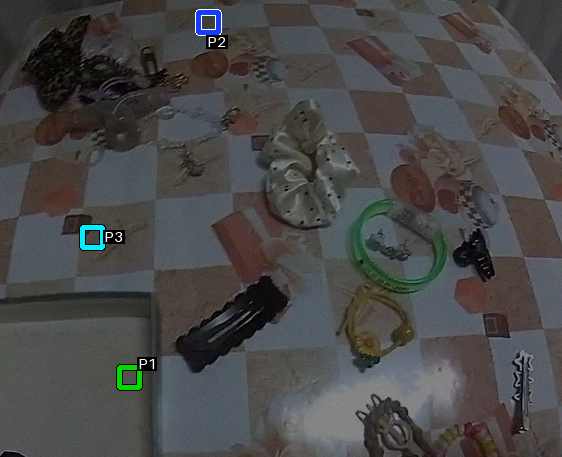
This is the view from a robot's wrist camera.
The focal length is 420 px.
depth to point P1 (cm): 25.5
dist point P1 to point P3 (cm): 12.2
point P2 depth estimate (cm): 49.0
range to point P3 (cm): 31.4
